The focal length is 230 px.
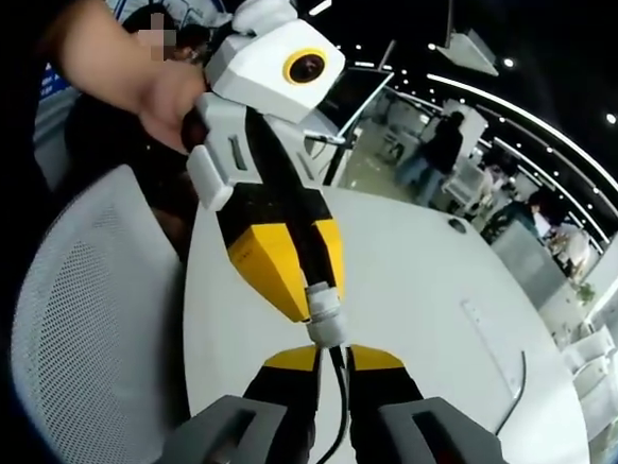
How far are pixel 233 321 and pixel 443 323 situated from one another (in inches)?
15.51

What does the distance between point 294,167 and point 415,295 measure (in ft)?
1.321

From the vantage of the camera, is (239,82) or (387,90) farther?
(387,90)

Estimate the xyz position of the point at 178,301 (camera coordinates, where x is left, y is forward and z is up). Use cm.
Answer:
(19.0, 27.5, -9.7)

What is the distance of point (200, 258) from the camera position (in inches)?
12.72

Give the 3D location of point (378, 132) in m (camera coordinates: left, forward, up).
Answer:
(-1.494, 4.429, 2.210)

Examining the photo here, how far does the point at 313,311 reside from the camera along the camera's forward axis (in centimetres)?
10.1

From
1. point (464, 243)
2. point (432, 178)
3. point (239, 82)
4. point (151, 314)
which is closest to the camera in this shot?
point (239, 82)

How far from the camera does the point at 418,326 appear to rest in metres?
0.352

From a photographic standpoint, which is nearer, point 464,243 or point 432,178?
point 464,243

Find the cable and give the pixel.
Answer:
(343, 404)

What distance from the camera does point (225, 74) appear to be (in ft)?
0.298

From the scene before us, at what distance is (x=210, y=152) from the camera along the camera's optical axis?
0.094 m

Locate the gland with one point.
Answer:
[325,306]

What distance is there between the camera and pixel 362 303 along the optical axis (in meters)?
0.361

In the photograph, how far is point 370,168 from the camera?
11.512 feet

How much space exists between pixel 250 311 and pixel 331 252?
216mm

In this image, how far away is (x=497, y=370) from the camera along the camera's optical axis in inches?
11.52

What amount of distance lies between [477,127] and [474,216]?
3.039 metres
